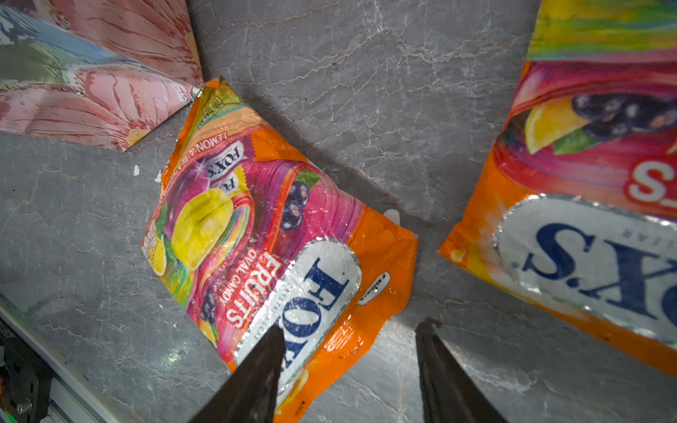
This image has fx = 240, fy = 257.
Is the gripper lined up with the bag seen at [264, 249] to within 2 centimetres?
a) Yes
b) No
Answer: b)
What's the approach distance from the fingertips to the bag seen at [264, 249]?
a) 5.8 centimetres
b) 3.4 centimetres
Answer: b)
